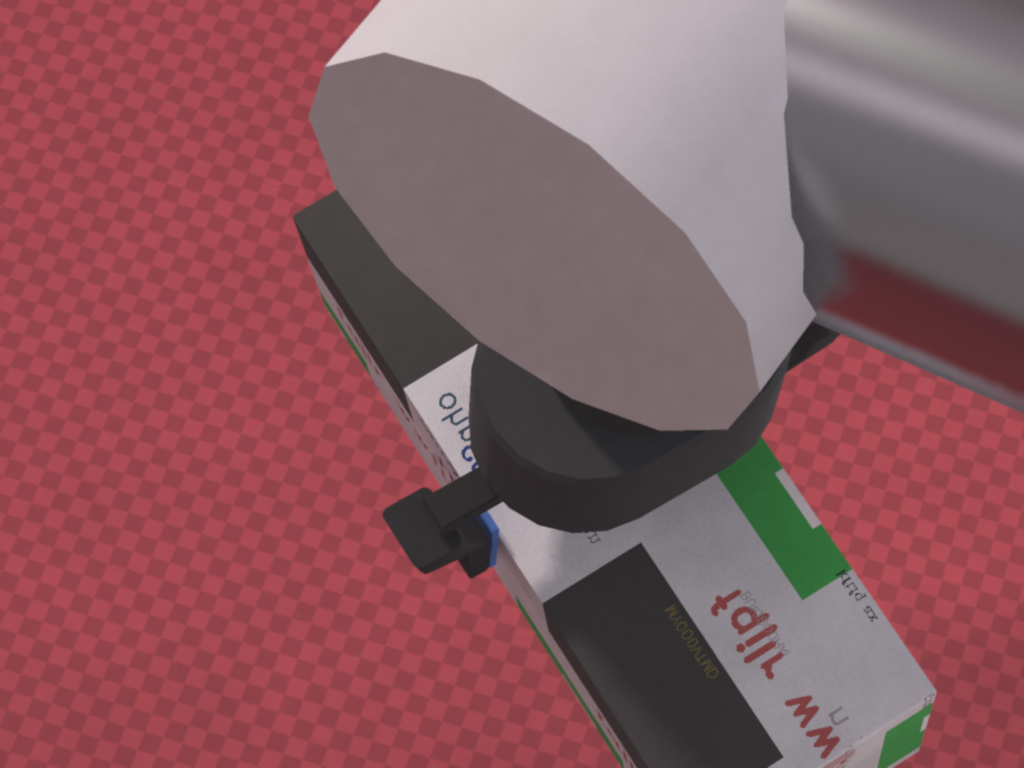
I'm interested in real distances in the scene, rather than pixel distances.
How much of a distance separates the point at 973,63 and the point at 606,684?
274 millimetres

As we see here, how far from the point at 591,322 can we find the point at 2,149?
141.8cm

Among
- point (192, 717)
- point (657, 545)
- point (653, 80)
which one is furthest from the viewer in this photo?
point (192, 717)

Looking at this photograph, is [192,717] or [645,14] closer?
[645,14]

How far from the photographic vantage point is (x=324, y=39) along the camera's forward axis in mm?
1974

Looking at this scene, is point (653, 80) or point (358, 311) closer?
point (653, 80)

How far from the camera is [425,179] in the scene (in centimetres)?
56.1

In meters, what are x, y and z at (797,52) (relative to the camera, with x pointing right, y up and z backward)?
(0.050, 0.058, -0.528)

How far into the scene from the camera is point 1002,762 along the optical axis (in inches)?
69.05

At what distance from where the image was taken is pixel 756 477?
2.509 feet

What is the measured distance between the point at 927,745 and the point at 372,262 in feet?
3.398

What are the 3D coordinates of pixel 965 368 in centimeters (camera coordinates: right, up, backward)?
(8.0, 0.3, -53.3)

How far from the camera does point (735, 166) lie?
1.709 feet

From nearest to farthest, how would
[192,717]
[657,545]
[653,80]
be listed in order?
[653,80] → [657,545] → [192,717]

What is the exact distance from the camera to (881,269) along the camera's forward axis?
0.526 metres

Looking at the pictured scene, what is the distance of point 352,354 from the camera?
1.871 metres

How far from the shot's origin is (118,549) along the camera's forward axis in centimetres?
181.2

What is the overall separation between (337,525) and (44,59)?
385mm

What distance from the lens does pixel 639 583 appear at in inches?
29.84

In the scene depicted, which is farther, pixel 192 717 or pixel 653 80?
pixel 192 717

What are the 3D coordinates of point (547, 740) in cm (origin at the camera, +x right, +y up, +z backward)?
(2.1, -20.7, -175.9)

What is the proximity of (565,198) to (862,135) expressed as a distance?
5.3 centimetres

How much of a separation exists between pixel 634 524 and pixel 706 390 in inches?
8.14
